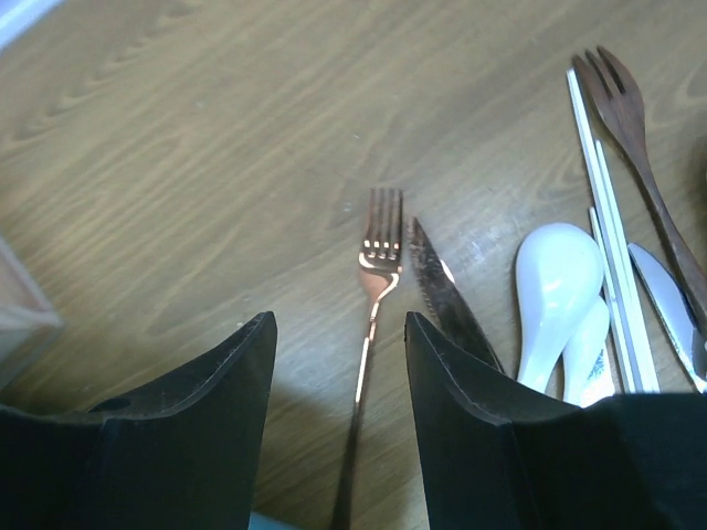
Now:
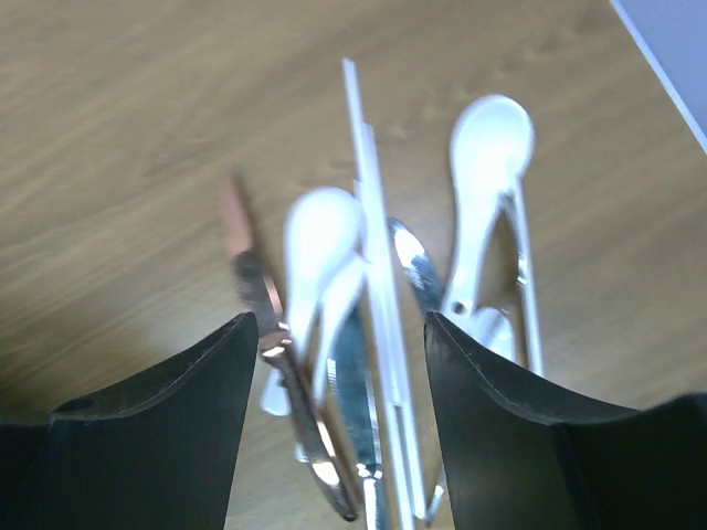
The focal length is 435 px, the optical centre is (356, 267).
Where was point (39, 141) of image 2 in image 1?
[216, 203]
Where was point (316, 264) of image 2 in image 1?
[553, 311]
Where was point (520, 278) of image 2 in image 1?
out of view
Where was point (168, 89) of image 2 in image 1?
[345, 132]
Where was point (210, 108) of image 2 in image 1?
[394, 147]
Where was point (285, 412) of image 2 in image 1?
hidden
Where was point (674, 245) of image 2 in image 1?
out of view
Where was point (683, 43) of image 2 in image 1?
out of view
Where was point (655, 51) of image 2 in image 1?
out of view
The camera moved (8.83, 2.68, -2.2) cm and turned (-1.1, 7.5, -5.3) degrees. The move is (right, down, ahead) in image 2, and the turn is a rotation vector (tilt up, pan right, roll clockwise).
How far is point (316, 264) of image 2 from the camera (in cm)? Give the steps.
In image 1: (553, 311)
Lens distortion: small
With the camera's turn undone = (553, 311) rotated by (1.1, -7.5, 5.3) degrees = (483, 315)
Disparity in x = 483 - 316 = 167 px
Pixels from centre = 483 - 356 = 127 px
Depth = (focal length · move right - pixels from centre · move ahead) / disparity = (435 · 8.83 - 127 · (-2.2)) / 167 = (3841.05 - (-279.4)) / 167 = 4120.45 / 167 = 24.7 cm
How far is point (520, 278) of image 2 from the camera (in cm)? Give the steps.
In image 1: out of view, so can't triangulate
Depth ≈ 25.6 cm
